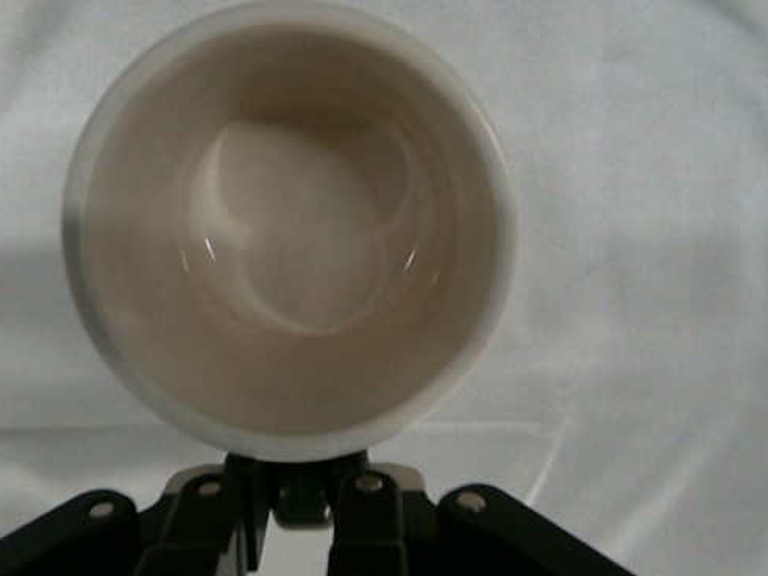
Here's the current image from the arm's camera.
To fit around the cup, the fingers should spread 4 inches.
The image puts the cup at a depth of 8 inches.
